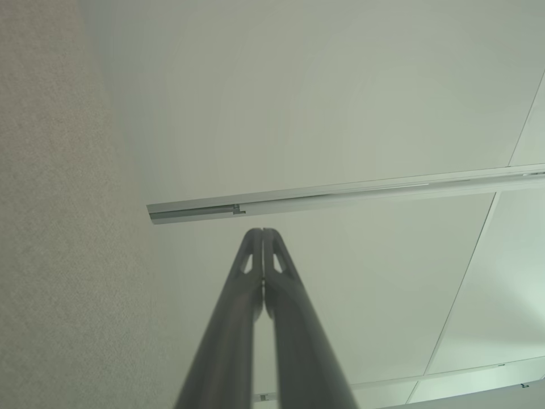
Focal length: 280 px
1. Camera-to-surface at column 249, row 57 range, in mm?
~588 mm.
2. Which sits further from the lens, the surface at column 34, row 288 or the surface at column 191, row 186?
The surface at column 191, row 186.
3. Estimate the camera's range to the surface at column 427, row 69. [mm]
~643 mm.
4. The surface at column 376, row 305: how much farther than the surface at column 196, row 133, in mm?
~367 mm.
